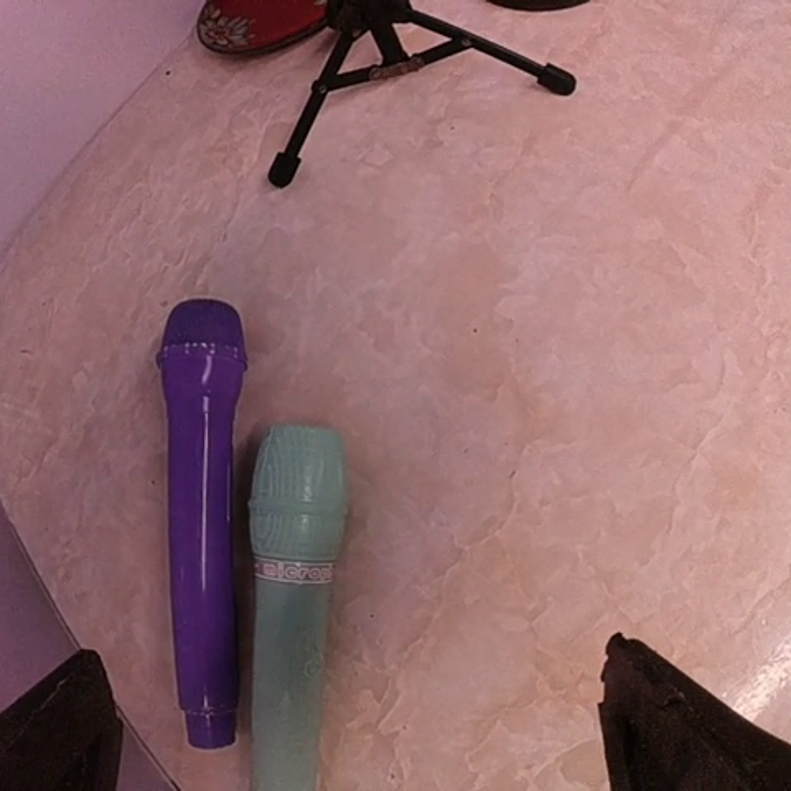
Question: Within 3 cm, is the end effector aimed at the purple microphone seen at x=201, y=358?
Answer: No.

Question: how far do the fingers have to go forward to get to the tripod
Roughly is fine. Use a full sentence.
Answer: In the gripper's forward direction, the gap from the tips to the tripod measures 28 cm.

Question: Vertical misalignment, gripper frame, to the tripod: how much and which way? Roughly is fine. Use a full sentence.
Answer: The up/down move of the end effector in its own frame that lines it up with the tripod is 15 cm up.

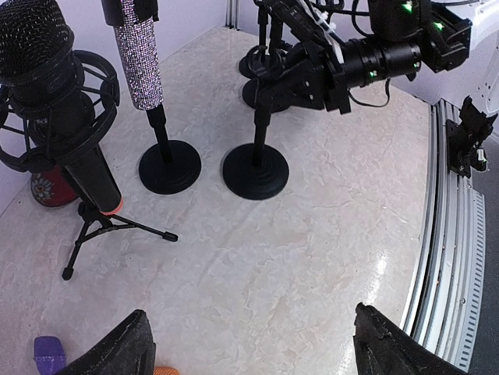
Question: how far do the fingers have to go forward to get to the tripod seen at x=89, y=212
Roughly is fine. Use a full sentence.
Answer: In the gripper's forward direction, the gap from the tips to the tripod seen at x=89, y=212 measures 22 cm.

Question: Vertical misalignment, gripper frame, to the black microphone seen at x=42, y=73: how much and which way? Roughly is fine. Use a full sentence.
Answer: The up/down move of the end effector in its own frame that lines it up with the black microphone seen at x=42, y=73 is 9 cm up.

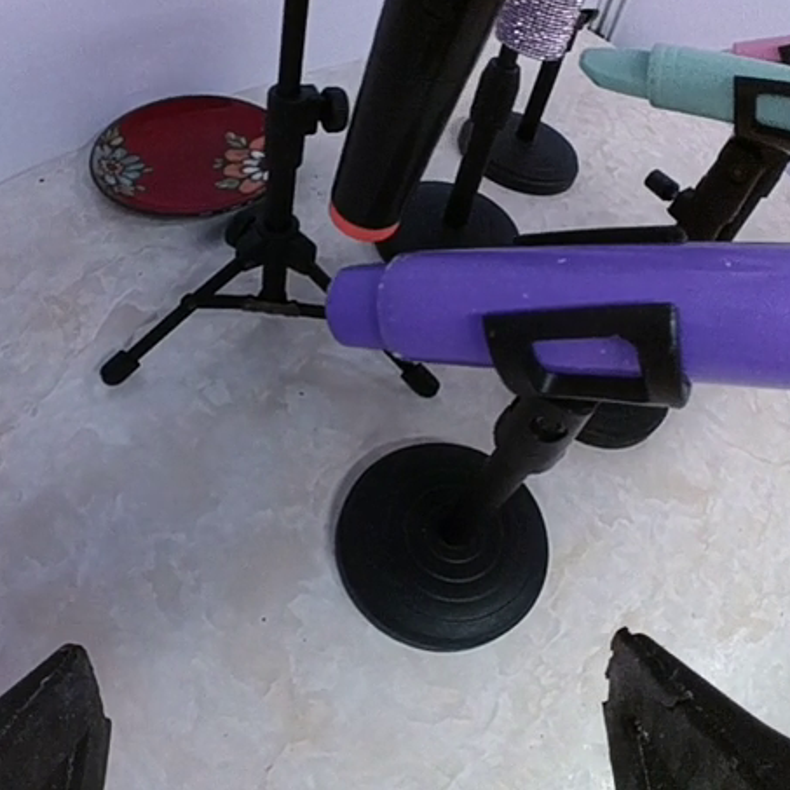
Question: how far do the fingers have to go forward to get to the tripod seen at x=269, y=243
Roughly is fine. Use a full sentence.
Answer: In the gripper's forward direction, the gap from the tips to the tripod seen at x=269, y=243 measures 25 cm.

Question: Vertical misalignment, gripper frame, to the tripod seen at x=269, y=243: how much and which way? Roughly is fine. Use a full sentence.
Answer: The up/down move of the end effector in its own frame that lines it up with the tripod seen at x=269, y=243 is 1 cm up.

